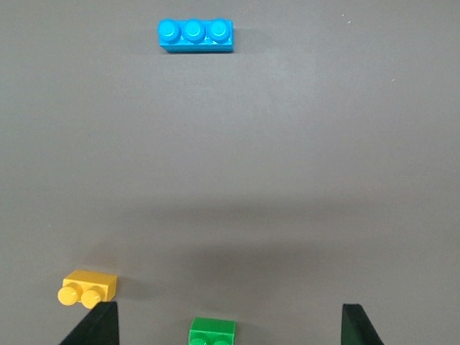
To get my fingers lined up with the yellow block, which way and how far do I move sideways? In inches, please.
=> 8.6 inches to the left
After a 20 inches push forward along its pointing axis, is the end effector still shy of the yellow block? Yes or no?
=> no
